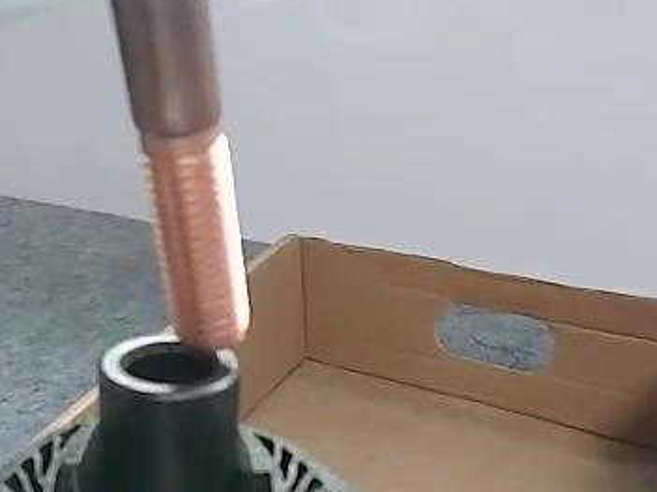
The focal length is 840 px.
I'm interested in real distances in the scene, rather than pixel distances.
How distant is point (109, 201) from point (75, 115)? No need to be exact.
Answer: 6 cm
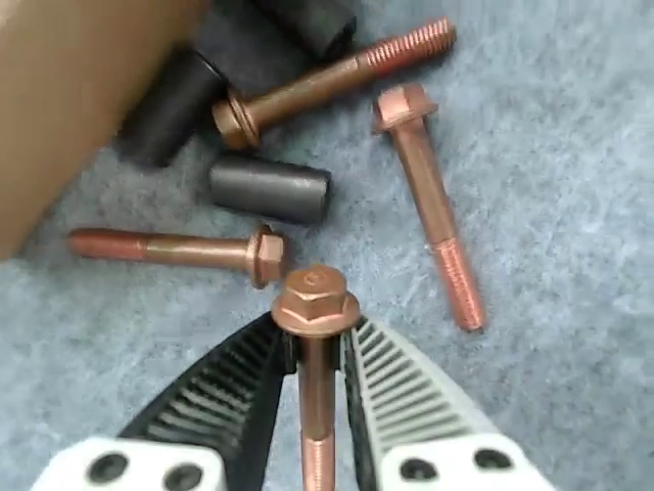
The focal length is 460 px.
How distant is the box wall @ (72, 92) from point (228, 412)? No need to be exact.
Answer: 9 cm
